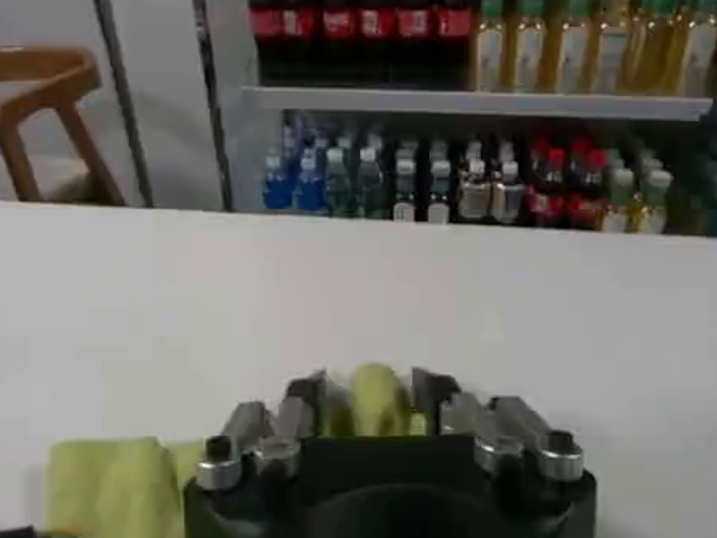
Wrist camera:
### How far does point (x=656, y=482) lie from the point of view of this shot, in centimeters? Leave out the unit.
16.9

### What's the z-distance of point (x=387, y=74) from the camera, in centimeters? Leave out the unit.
100.1

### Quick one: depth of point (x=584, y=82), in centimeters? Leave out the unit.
95.8

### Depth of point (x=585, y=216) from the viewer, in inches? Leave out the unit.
40.6

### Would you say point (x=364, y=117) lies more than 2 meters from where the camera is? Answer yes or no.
No.

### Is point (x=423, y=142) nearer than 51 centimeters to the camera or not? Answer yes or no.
No.

